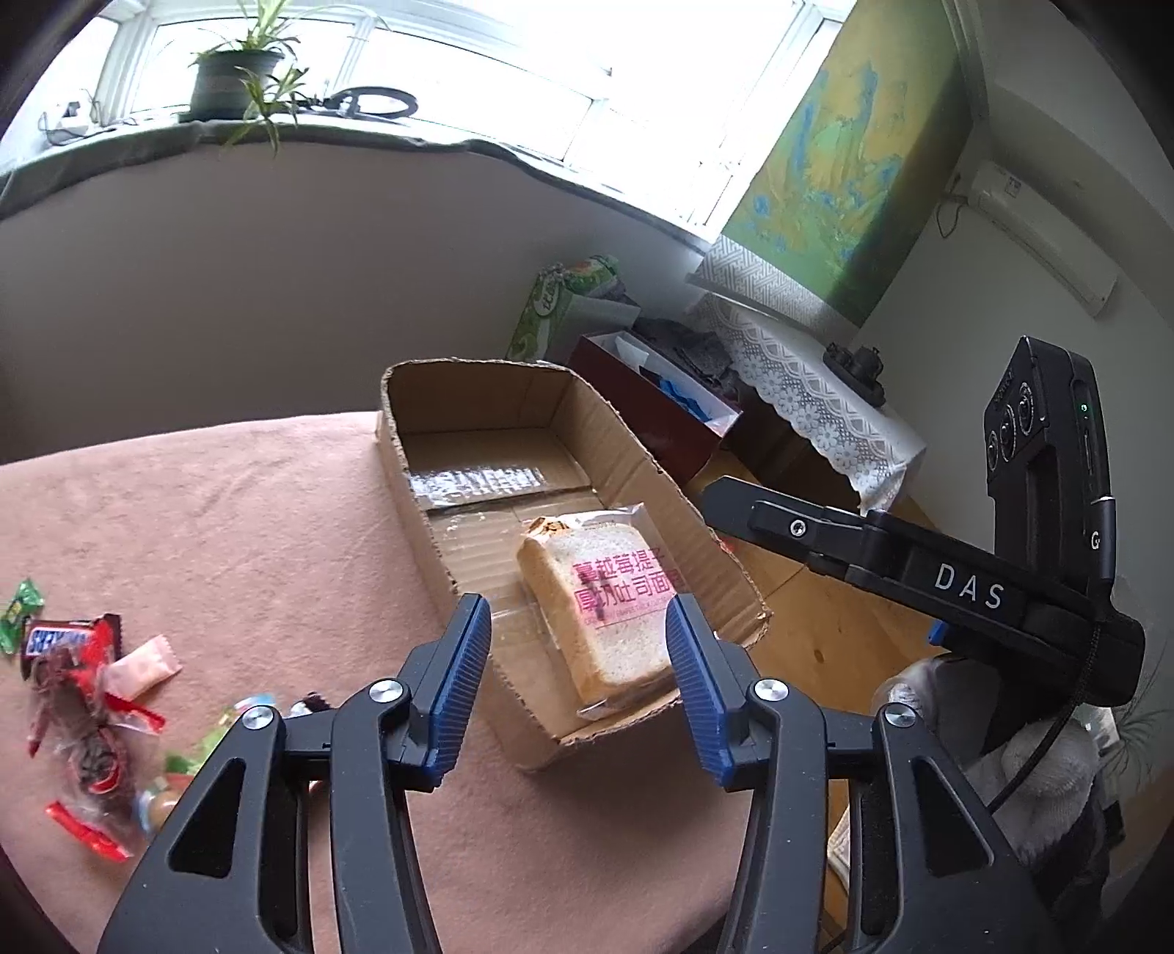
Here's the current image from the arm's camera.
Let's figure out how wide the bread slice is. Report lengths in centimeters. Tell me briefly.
About 7.5 centimetres.
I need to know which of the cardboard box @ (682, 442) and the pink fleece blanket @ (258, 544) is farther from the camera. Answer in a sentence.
The cardboard box is further away.
